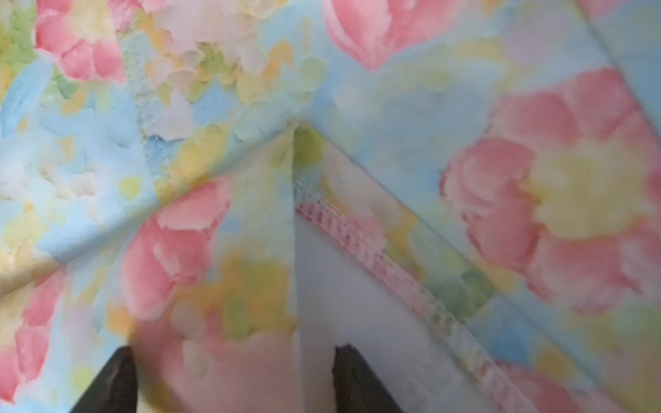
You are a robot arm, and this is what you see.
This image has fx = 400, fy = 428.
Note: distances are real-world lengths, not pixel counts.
Distance from point (640, 309) to point (103, 137)? Answer in a sentence.
The estimated distance from point (640, 309) to point (103, 137) is 13.3 centimetres.
Please give distance of point (202, 390) from point (455, 346). Answer in a sentence.
The distance separating point (202, 390) and point (455, 346) is roughly 5.8 centimetres.
How far are point (347, 56) and point (134, 192) from each other? Tell me briefly.
Straight-line distance, point (347, 56) to point (134, 192): 7.0 centimetres.
